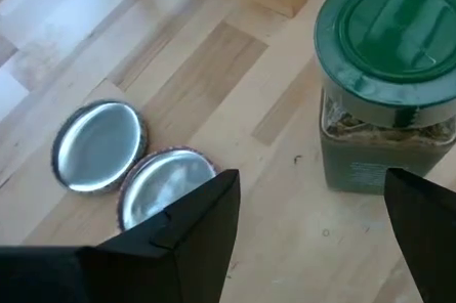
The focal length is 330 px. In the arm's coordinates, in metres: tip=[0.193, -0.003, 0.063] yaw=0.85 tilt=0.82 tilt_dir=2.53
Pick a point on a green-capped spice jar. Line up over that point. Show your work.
Green-capped spice jar: pixel (394, 75)
Where the gripper would land: (309, 226)
Offset right in the picture ≈ 0.023 m
Offset up in the picture ≈ 0.015 m
Picture right, in the arm's axes = (cos(yaw), sin(yaw)) = (cos(0.85), sin(0.85)) = (0.660, 0.751)
Picture up, in the arm's axes = (-sin(yaw), cos(yaw)) = (-0.751, 0.660)
Move = offset right · picture right + offset up · picture up = 0.023 · (0.660, 0.751) + 0.015 · (-0.751, 0.660) = (0.004, 0.027) m
New position = tip + move = (0.193, -0.003) + (0.004, 0.027) = (0.197, 0.024) m
Distance to move = √(0.004² + 0.027²) = 0.027 m
Lined up already (within 0.02 m)? 0.027 ≥ 0.02, so no
